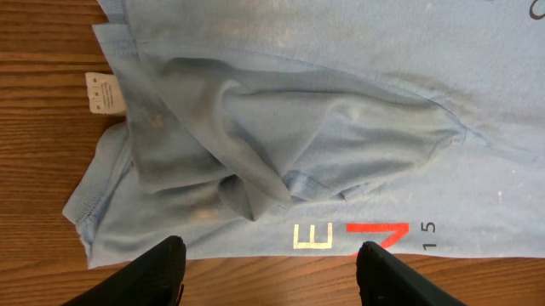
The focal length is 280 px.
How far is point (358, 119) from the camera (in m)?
0.197
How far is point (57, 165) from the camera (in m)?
0.195
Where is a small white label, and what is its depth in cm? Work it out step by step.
Pixel: (106, 102)
Edge pixels: (103, 74), (108, 114)
Span in the image = √((108 - 103)² + (114 - 74)²) = 40 px
Real span ≈ 2.6 cm
Distance = focal length × real span / span in the image = 280 × 2.6 / 40 = 18.2 cm
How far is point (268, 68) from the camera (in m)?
0.179
